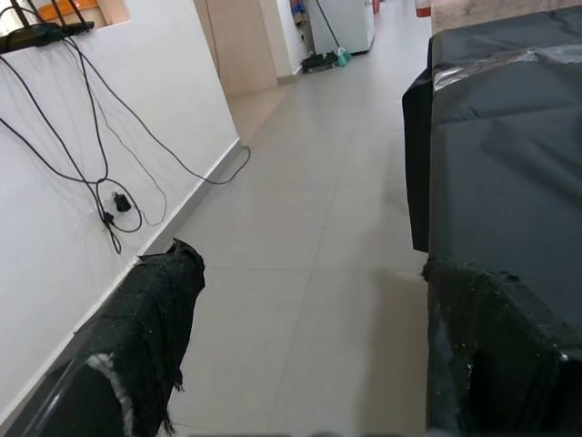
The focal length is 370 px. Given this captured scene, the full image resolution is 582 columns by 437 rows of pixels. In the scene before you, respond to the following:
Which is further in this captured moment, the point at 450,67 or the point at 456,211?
the point at 450,67

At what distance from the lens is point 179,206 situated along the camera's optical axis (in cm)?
161.5

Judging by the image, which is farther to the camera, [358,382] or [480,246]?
[358,382]

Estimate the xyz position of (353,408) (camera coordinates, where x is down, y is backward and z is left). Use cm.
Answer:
(40.9, -80.1, -12.4)

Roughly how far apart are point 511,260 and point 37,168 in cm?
115.4

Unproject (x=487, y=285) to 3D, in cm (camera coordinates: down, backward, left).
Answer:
(1.4, -7.7, -4.0)

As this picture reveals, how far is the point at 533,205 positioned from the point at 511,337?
15.6cm

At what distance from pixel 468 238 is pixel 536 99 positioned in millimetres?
183

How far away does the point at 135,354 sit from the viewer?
0.07 meters

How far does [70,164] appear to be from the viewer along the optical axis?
1093mm

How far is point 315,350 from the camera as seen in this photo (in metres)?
0.93

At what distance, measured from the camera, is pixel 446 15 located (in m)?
0.80

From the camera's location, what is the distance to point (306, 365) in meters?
0.90

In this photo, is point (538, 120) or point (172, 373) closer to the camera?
point (172, 373)

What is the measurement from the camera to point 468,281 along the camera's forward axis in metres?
0.08

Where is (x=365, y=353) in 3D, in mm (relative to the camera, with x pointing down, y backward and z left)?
(325, -895, -166)

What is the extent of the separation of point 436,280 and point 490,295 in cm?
2.3

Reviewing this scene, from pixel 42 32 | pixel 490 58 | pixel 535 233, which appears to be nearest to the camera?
pixel 535 233

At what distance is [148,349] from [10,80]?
46.01 inches

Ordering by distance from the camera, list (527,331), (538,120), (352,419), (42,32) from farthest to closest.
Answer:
(42,32), (352,419), (538,120), (527,331)

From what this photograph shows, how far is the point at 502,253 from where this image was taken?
6.87 inches

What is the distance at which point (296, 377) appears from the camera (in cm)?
88.3

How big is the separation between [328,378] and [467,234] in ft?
2.52
